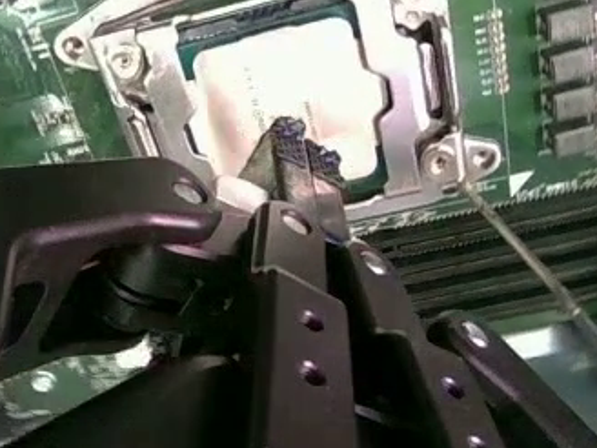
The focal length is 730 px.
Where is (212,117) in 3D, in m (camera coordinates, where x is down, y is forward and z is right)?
(-0.026, 0.178, -0.021)

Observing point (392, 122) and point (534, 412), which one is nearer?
point (534, 412)

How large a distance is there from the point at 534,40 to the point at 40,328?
0.138 metres

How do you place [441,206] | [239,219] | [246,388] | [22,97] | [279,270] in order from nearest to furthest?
[246,388] → [279,270] → [239,219] → [22,97] → [441,206]

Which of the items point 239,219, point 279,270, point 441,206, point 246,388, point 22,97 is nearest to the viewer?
point 246,388

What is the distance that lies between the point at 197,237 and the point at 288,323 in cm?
2.6

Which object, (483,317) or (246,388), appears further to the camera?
(483,317)

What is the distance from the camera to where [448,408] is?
90 millimetres

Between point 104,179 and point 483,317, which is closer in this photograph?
point 104,179

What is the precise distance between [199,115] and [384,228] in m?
0.063

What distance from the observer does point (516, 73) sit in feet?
0.604

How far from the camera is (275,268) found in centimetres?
10.2

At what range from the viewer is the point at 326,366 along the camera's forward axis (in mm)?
85

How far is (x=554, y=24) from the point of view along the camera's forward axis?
17.1cm

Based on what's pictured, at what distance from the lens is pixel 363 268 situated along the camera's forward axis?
12.1cm

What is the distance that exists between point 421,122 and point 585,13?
0.043 metres

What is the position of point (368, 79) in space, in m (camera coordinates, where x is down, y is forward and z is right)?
(-0.035, 0.175, 0.016)

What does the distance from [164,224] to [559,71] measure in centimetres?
11.6

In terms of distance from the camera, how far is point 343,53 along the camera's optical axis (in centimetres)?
17.1

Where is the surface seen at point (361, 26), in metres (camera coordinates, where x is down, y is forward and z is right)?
(-0.045, 0.167, 0.014)

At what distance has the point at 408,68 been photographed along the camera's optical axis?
17.4cm

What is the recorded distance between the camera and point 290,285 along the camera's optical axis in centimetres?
9.8

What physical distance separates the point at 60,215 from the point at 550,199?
0.494 ft
